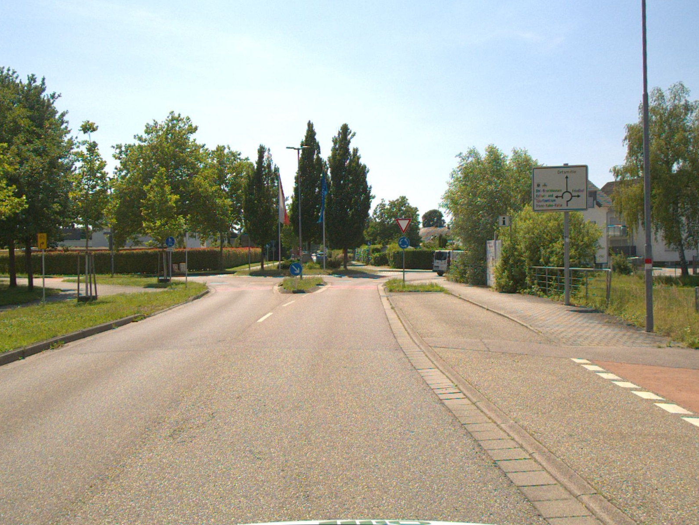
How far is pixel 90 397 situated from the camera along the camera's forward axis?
804cm

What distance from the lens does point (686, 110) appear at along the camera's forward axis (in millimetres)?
53173

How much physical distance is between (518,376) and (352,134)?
49531 millimetres

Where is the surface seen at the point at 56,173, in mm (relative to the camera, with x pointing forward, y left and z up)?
(36507, 15296, 4426)

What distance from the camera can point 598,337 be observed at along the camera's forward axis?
1393 cm

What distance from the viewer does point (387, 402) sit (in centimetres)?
759

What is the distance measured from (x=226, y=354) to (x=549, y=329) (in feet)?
24.0

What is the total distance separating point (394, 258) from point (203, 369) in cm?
6988

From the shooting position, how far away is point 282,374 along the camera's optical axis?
9.41 m

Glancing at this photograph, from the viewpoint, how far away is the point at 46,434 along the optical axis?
626cm

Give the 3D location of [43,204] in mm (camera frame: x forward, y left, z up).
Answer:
(35355, 15432, 2767)

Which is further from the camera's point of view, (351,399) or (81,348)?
(81,348)

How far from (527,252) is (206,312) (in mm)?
12276

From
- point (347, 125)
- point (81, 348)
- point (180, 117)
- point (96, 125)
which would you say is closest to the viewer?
point (81, 348)

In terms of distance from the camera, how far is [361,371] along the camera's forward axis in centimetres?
975

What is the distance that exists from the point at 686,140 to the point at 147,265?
2122 inches

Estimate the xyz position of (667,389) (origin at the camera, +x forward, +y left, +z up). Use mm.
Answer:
(8878, -3964, -1509)

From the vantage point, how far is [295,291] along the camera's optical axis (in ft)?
106

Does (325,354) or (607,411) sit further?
(325,354)

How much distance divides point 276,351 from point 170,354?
1.73 m

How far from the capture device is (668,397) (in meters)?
8.32

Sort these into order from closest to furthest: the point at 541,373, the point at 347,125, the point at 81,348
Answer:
the point at 541,373 → the point at 81,348 → the point at 347,125

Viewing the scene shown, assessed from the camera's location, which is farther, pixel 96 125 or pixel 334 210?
pixel 334 210
